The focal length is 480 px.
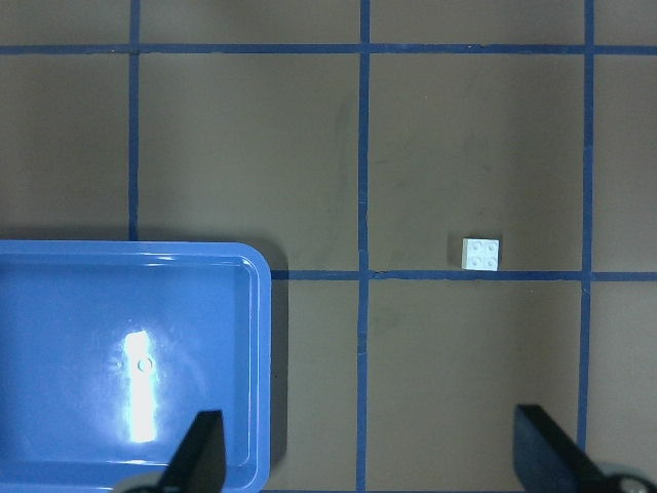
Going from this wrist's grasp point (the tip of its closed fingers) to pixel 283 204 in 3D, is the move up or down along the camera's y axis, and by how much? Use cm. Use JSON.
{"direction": "up", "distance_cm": 10.2}

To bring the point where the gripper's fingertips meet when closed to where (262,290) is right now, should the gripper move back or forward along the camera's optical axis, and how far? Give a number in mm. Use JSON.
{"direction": "forward", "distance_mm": 317}

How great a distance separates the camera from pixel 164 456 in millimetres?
513

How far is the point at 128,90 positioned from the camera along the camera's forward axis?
503 mm

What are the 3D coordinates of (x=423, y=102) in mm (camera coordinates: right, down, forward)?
(98, -152, 503)

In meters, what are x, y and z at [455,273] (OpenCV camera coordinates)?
(0.133, 0.029, 0.508)

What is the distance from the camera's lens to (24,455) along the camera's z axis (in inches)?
20.22

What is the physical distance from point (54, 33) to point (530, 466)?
582 mm

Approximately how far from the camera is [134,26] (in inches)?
19.73

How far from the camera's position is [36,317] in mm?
509

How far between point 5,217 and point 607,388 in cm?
67.1

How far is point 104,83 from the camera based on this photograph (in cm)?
50.3

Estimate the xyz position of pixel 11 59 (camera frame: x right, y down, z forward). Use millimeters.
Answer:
(-338, -199, 502)

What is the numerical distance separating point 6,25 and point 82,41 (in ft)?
0.275

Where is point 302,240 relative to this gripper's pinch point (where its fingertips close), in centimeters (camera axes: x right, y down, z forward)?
(-4.2, -6.4, 34.7)

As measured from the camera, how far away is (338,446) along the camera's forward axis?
1.686 ft

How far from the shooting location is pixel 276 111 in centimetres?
50.3

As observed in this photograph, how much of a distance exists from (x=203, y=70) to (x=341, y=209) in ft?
0.674

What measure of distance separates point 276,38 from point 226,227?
0.205m

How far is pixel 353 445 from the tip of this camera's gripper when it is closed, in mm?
387

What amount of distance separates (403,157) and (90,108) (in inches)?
13.19

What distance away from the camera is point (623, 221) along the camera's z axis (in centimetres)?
50.6
